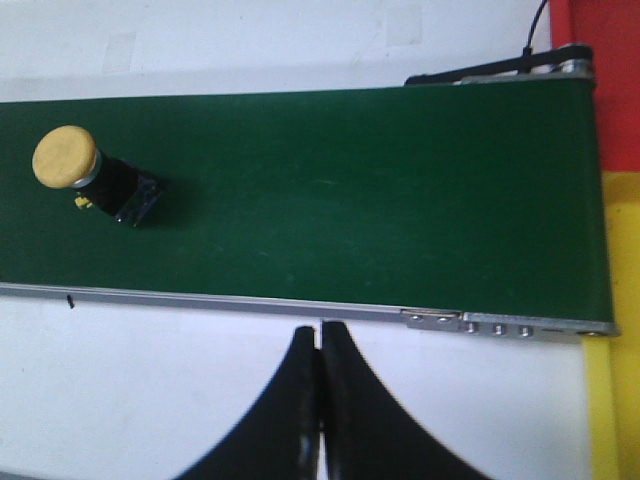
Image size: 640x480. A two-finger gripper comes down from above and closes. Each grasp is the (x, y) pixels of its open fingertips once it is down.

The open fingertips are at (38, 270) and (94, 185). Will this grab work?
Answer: No

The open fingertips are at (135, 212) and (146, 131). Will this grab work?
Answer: No

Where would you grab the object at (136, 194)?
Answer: [[67, 217], [124, 136]]

